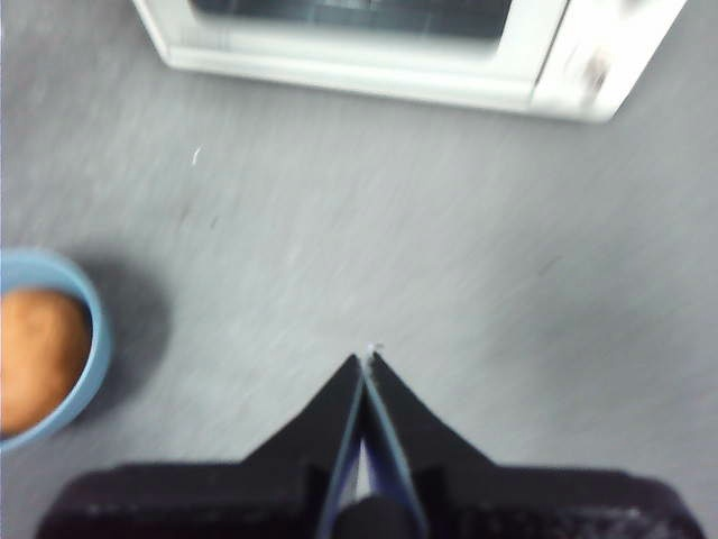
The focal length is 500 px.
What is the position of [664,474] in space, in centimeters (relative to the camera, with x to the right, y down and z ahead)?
(18.6, 13.0, 31.9)

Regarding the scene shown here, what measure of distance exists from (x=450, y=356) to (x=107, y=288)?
0.248 metres

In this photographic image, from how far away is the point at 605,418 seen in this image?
33.2 cm

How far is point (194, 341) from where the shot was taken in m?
0.349

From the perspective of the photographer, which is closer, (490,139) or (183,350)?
(183,350)

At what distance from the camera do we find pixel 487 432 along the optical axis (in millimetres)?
327

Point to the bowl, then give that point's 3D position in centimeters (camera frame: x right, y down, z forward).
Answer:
[85, 371], at (-16.0, 5.9, 28.9)

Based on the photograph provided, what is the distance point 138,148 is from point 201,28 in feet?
0.350

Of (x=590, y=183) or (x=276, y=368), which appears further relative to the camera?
(x=590, y=183)

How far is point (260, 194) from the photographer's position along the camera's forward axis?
0.397 m

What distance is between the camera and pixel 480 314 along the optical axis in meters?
0.360

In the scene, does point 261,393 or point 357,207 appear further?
point 357,207

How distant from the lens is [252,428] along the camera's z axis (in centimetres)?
32.6

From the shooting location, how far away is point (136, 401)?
333 mm

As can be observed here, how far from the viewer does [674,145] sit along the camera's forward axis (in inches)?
16.77

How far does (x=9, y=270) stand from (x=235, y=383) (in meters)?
0.156

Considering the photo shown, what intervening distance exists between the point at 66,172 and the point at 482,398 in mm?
356

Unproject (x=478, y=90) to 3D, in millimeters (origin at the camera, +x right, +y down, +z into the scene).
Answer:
(85, -136, 389)
